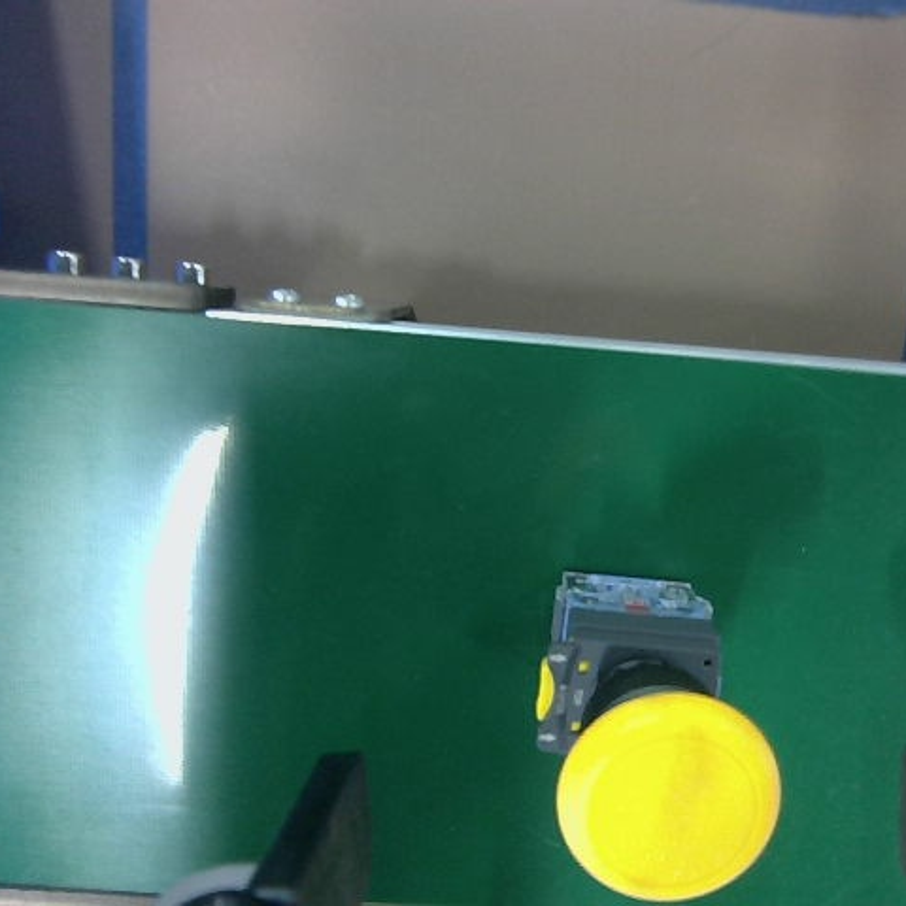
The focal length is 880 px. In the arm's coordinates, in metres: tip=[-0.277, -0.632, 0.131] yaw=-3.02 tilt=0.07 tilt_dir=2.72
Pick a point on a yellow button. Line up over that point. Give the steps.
Yellow button: pixel (546, 689)
Where the gripper would land: (626, 770)
Gap right in the picture ~ -0.013 m
Gap up in the picture ~ 0.000 m
Picture right, in the arm's axes = (cos(yaw), sin(yaw)) = (cos(-3.02), sin(-3.02)) = (-0.993, -0.121)
Picture up, in the arm's axes = (-sin(yaw), cos(yaw)) = (0.121, -0.993)
Move = gap right * picture right + gap up * picture up = -0.013 * (-0.993, -0.121) + 0.000 * (0.121, -0.993) = (0.013, 0.002) m
New position = tip + move = (-0.277, -0.632) + (0.013, 0.002) = (-0.264, -0.630) m
Distance to move = sqrt(0.013**2 + 0.002**2) = 0.013 m
Lined up before the move (within 0.02 m)? 0.013 < 0.02, so yes
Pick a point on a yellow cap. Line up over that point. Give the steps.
Yellow cap: pixel (669, 788)
Where the gripper would land: (626, 770)
Gap right in the picture ~ 0.006 m
Gap up in the picture ~ 0.001 m
Picture right, in the arm's axes = (cos(yaw), sin(yaw)) = (cos(-3.02), sin(-3.02)) = (-0.993, -0.121)
Picture up, in the arm's axes = (-sin(yaw), cos(yaw)) = (0.121, -0.993)
Move = gap right * picture right + gap up * picture up = 0.006 * (-0.993, -0.121) + 0.001 * (0.121, -0.993) = (-0.006, -0.002) m
New position = tip + move = (-0.277, -0.632) + (-0.006, -0.002) = (-0.283, -0.634) m
Distance to move = sqrt((-0.006)**2 + (-0.002)**2) = 0.006 m
Lined up before the move (within 0.02 m)? 0.006 < 0.02, so yes
